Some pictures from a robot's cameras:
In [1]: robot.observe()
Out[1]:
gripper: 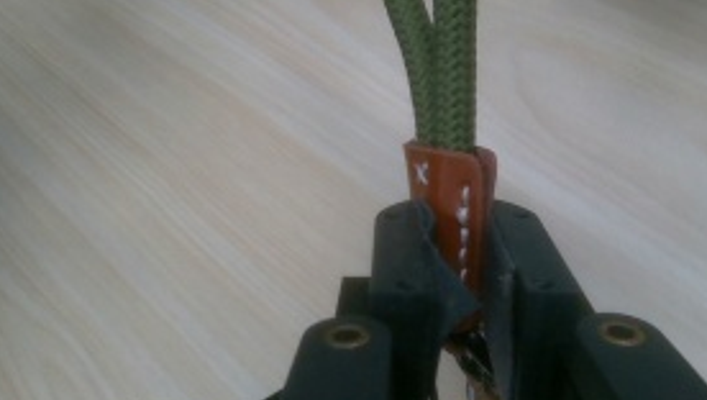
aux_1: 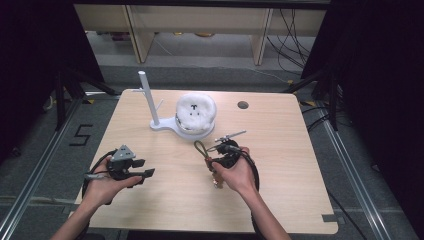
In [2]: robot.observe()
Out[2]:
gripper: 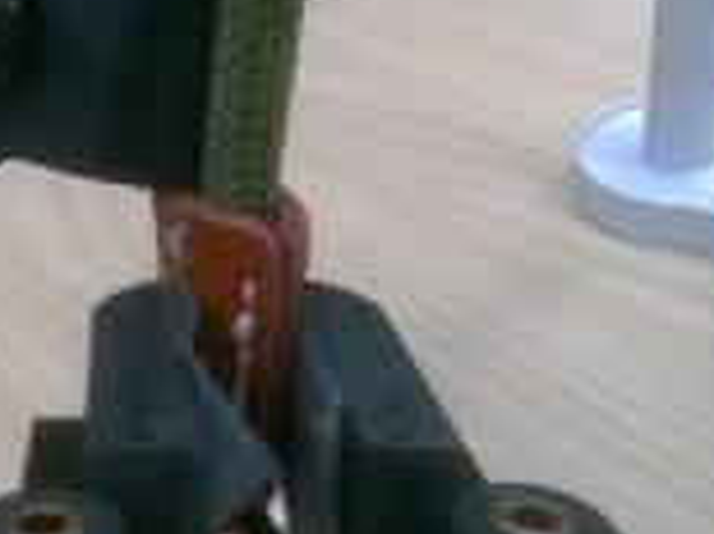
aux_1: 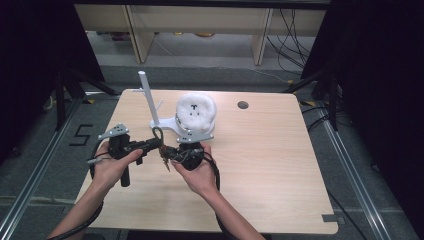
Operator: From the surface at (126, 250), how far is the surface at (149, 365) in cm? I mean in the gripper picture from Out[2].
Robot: A string stretched from the surface at (126, 250) to the surface at (149, 365) would measure 25.6 centimeters.
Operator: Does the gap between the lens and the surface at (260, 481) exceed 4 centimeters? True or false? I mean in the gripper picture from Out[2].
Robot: True
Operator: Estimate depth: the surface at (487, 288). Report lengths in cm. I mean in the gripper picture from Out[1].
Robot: Along the camera's viewing axis, the surface at (487, 288) is 9.0 centimeters out.
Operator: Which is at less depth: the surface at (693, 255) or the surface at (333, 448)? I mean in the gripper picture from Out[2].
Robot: Of the surface at (333, 448) and the surface at (693, 255), the one nearer the lens is the surface at (333, 448).
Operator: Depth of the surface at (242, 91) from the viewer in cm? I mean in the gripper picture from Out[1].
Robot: Along the camera's viewing axis, the surface at (242, 91) is 22.5 centimeters out.
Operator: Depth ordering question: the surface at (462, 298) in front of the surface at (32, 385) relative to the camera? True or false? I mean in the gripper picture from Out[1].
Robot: True
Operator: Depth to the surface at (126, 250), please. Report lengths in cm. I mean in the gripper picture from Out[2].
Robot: The distance between the lens and the surface at (126, 250) is 33.0 centimeters.
